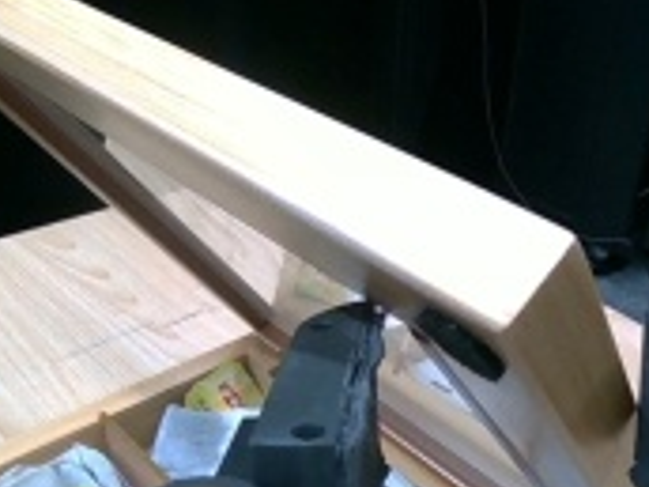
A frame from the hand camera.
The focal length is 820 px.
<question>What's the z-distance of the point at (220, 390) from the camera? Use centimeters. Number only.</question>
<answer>36.0</answer>
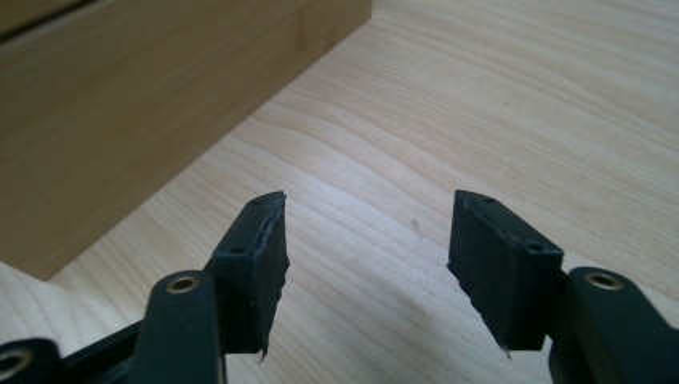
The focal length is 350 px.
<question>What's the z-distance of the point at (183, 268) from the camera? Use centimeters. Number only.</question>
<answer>13.4</answer>
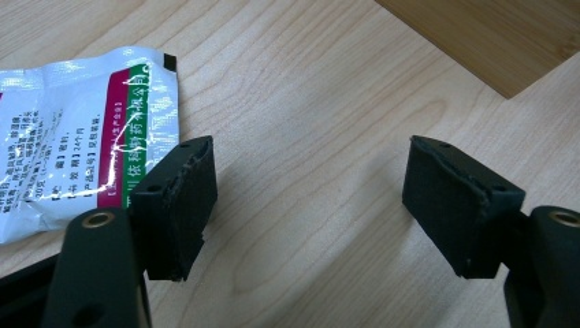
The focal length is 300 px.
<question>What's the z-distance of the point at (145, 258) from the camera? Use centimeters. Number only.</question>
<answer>6.7</answer>
